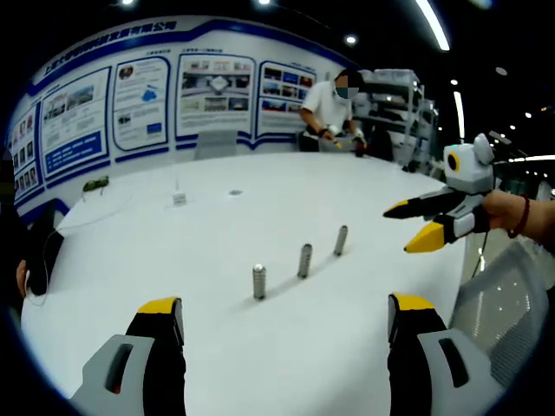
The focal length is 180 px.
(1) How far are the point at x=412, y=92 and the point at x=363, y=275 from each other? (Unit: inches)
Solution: Approximately 93.5 inches
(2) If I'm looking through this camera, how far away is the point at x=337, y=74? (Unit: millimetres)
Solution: Approximately 2452 millimetres
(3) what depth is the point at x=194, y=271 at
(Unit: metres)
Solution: Approximately 0.255 metres
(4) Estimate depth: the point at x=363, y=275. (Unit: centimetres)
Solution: Approximately 27.0 centimetres
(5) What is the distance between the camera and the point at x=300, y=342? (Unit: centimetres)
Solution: Approximately 17.0 centimetres
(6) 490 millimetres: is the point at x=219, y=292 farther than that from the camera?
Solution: No
